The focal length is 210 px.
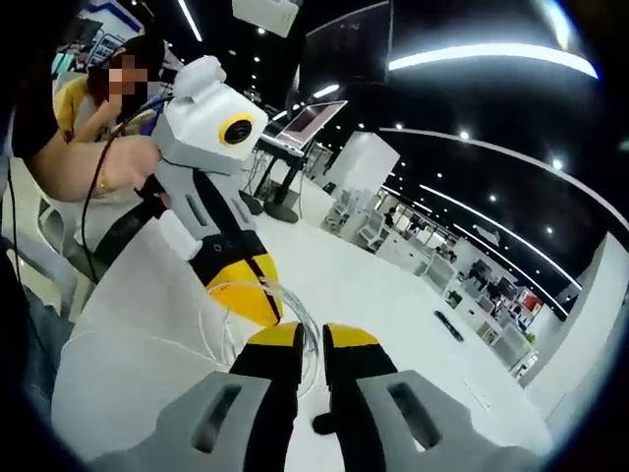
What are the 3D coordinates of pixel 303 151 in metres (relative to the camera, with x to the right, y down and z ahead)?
(-0.033, -0.290, 0.686)

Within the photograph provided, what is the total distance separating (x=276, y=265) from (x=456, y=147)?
13.478ft

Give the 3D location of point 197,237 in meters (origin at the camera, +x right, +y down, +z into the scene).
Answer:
(-0.068, 0.001, 0.109)

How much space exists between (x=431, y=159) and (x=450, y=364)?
496.2cm

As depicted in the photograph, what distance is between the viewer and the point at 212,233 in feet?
0.393

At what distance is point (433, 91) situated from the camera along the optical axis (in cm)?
204.1

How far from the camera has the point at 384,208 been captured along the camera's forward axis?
5.397 m

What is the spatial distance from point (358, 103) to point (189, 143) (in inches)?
189.79

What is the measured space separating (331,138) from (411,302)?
18.527 feet

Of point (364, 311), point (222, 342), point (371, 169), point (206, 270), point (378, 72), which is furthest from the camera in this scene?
point (371, 169)

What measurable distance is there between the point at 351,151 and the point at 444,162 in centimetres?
235.4

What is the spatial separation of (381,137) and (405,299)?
5.275m

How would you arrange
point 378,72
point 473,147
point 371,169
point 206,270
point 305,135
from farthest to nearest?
1. point 371,169
2. point 473,147
3. point 305,135
4. point 378,72
5. point 206,270

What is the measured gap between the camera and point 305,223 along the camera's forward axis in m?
0.656

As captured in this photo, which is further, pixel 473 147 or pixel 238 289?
pixel 473 147

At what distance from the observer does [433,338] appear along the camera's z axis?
39.1 centimetres

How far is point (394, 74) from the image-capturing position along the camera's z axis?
2.252 m

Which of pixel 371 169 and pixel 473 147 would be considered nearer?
pixel 473 147

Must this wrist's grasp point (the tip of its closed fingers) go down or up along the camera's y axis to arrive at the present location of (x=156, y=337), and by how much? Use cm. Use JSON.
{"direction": "down", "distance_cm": 2.3}

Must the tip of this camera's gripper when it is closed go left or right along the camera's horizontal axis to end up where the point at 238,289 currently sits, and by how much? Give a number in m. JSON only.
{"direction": "left", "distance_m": 0.056}

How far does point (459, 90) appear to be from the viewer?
64.84 inches

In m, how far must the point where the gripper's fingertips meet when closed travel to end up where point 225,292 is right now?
0.068

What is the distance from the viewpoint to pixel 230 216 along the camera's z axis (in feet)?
0.489

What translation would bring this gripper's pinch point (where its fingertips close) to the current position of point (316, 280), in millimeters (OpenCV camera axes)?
(-4, 25, 233)

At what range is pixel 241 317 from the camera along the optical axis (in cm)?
19.1

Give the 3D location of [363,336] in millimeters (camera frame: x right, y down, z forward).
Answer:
(24, 49, 89)

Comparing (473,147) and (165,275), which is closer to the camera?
(165,275)
